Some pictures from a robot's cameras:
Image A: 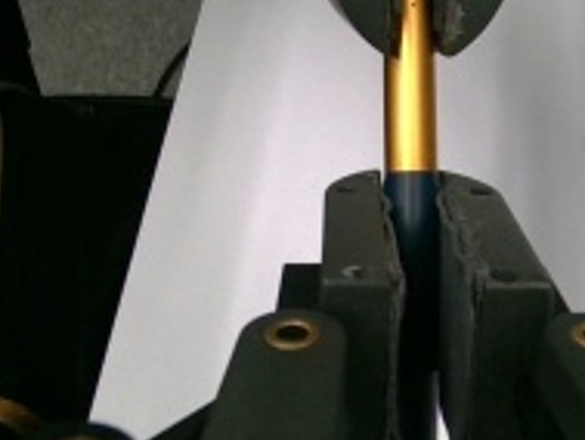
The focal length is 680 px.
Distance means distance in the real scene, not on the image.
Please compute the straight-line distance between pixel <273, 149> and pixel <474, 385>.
16.4 cm

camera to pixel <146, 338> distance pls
20.6 cm

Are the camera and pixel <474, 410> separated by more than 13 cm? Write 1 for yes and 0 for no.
0

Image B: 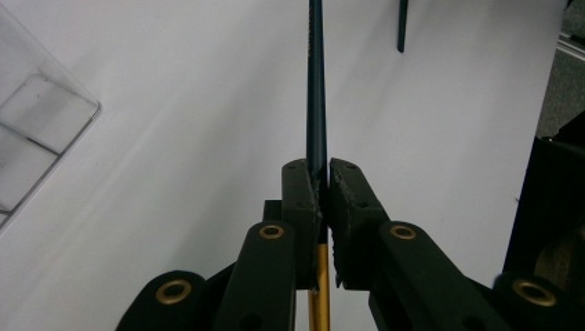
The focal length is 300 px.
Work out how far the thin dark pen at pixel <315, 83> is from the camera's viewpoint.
9.5 cm

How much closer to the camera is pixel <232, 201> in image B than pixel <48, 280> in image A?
15.6 cm

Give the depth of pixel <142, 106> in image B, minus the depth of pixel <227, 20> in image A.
-5.4 cm

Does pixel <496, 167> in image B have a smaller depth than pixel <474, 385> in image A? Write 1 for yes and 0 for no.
0

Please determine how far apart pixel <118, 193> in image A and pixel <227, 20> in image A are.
15.8 cm

